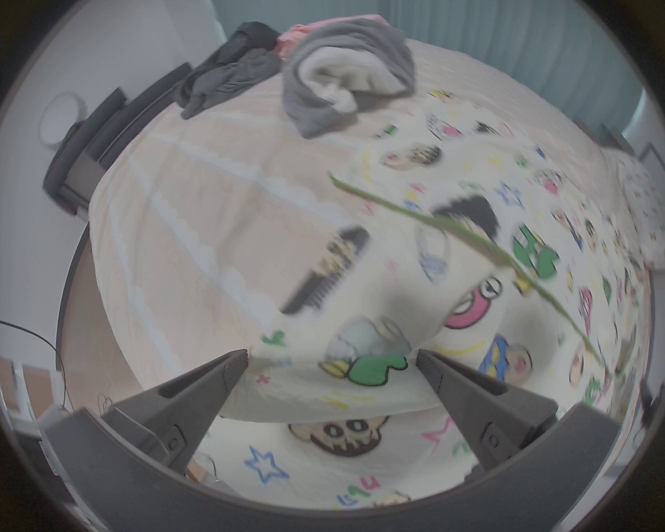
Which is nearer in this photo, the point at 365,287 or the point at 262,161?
the point at 365,287

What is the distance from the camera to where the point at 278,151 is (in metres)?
0.15

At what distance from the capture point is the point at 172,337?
100mm

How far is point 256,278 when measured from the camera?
0.11 meters

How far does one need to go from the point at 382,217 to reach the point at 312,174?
69 mm

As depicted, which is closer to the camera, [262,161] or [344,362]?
[344,362]

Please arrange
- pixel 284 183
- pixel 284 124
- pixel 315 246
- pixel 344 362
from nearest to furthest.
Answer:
1. pixel 344 362
2. pixel 315 246
3. pixel 284 183
4. pixel 284 124

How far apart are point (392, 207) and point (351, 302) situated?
0.221ft

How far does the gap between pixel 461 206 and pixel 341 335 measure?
0.12 metres

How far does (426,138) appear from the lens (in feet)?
0.44

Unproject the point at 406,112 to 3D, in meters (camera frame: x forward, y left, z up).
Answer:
(0.157, -0.086, 0.176)

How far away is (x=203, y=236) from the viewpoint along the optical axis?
12.3 centimetres

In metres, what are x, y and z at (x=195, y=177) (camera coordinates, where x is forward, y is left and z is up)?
(0.153, 0.148, 0.097)

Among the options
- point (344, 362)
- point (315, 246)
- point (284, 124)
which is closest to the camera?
point (344, 362)

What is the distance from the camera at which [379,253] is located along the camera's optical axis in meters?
0.10

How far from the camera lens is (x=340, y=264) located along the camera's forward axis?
0.337ft

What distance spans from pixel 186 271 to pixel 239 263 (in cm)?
4.9

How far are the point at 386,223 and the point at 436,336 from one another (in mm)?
73

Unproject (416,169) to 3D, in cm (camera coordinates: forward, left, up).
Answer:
(12.2, -6.7, 7.5)

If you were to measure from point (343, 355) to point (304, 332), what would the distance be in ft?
0.08

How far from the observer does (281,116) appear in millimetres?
174

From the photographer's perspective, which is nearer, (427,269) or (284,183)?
(427,269)

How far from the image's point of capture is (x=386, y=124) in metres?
0.15
